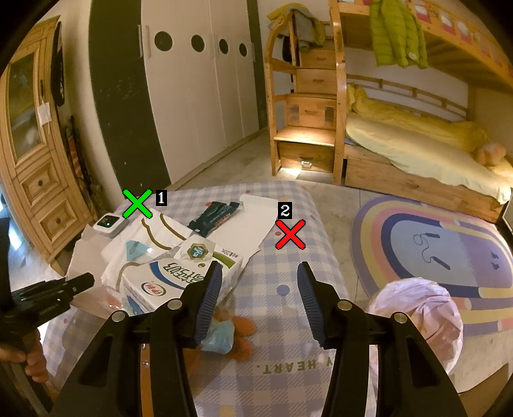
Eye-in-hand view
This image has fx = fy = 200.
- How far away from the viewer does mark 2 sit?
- around 28.4 centimeters
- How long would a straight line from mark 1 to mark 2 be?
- around 36.4 centimeters
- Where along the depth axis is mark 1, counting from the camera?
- around 40.9 centimeters
